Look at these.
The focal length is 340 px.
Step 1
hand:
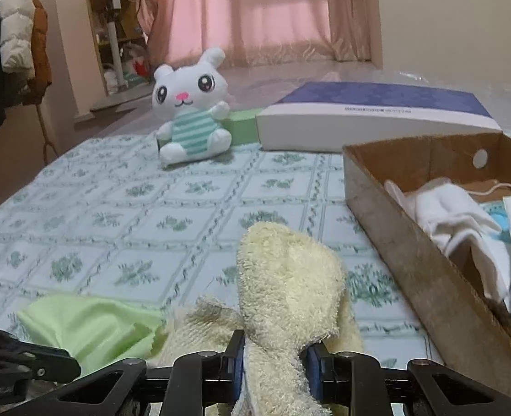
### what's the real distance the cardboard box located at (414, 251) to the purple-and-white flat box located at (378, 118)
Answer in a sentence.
The real-world distance between the cardboard box located at (414, 251) and the purple-and-white flat box located at (378, 118) is approximately 285 millimetres.

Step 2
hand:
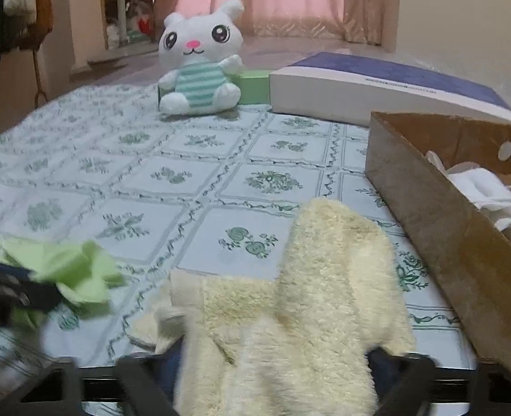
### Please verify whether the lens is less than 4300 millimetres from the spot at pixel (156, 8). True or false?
True

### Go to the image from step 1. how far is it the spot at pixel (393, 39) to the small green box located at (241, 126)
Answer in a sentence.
The segment joining the spot at pixel (393, 39) and the small green box located at (241, 126) has a length of 919 millimetres.

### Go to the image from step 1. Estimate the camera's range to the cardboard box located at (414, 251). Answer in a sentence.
The distance from the camera to the cardboard box located at (414, 251) is 199 millimetres.

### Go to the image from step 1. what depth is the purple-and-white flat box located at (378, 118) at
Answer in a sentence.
Relative to the camera, the purple-and-white flat box located at (378, 118) sits at a depth of 433 millimetres.

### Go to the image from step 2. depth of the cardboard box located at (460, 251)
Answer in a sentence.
The distance from the camera to the cardboard box located at (460, 251) is 167 millimetres.

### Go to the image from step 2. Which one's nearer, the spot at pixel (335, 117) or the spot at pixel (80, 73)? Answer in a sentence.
From the camera's viewpoint, the closer of the spot at pixel (335, 117) and the spot at pixel (80, 73) is the spot at pixel (335, 117).

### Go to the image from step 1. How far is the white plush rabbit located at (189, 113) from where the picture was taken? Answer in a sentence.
Relative to the camera, the white plush rabbit located at (189, 113) sits at a depth of 505 millimetres.

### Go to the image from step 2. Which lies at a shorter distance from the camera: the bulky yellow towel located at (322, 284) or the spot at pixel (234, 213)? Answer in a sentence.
Measured from the camera, the closer of the bulky yellow towel located at (322, 284) and the spot at pixel (234, 213) is the bulky yellow towel located at (322, 284).

